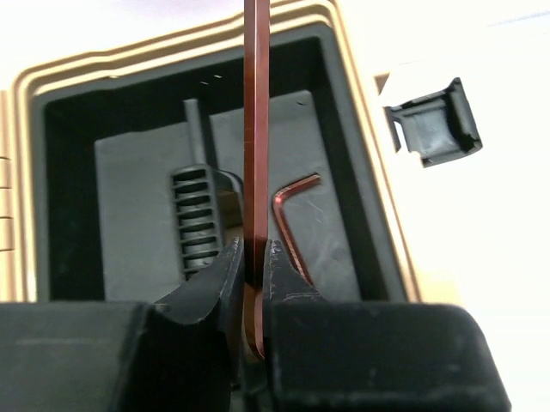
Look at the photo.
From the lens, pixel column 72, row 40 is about 294mm away.
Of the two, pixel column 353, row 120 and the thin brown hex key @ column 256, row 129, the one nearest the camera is the thin brown hex key @ column 256, row 129.
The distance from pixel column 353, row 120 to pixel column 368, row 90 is 20mm.
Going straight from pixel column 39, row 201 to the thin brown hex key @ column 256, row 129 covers 164mm.
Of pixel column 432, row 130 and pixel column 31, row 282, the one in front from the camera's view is pixel column 31, row 282.
